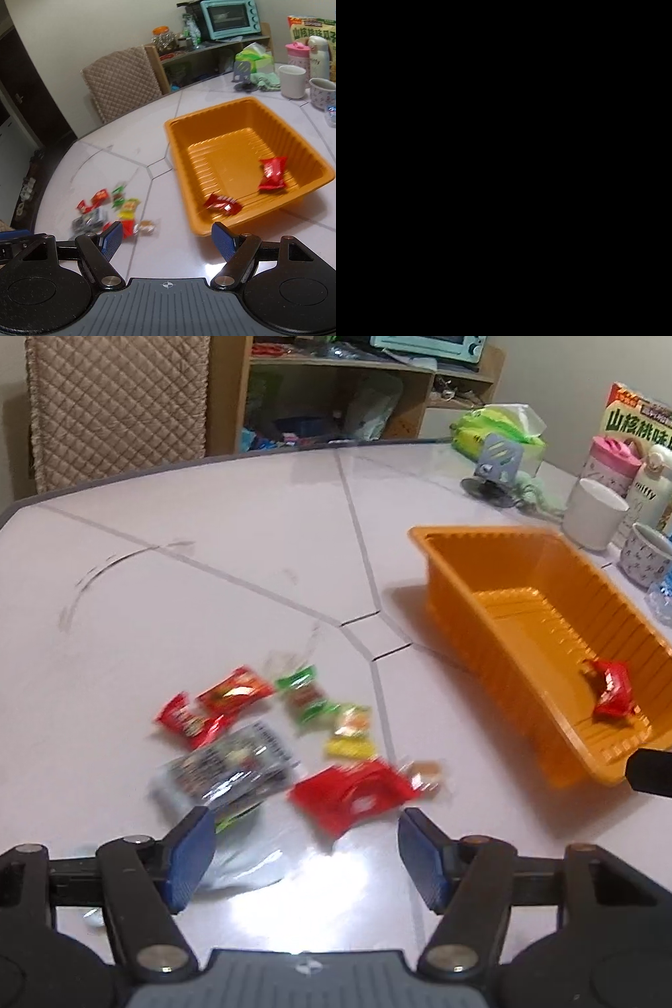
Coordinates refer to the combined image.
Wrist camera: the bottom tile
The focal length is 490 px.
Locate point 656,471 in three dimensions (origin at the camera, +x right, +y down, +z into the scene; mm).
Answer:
(493, -310, 593)

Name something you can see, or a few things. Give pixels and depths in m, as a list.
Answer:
- snack bag (650, 424): 0.660 m
- quilted chair (118, 390): 0.914 m
- white cup (595, 511): 0.608 m
- silver pouch (228, 771): 0.279 m
- orange tray (520, 616): 0.485 m
- patterned mug (648, 555): 0.579 m

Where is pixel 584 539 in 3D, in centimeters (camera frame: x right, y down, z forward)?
(36.7, -19.7, 64.4)

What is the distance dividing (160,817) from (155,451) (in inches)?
42.14

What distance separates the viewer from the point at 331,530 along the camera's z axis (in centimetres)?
52.9

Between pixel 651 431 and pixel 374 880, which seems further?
pixel 651 431

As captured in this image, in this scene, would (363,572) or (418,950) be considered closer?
(418,950)

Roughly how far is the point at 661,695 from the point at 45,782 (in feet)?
1.710

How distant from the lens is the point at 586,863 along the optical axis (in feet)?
0.271

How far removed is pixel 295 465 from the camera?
0.633 m

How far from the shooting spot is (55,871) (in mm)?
80

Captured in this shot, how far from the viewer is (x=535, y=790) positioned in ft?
1.123

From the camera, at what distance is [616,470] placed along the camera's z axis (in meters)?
0.645

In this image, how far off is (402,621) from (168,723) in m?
0.231

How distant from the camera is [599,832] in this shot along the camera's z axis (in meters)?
0.328

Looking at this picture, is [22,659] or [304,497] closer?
[22,659]

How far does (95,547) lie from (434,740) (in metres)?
0.366

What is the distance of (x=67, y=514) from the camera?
0.474 metres
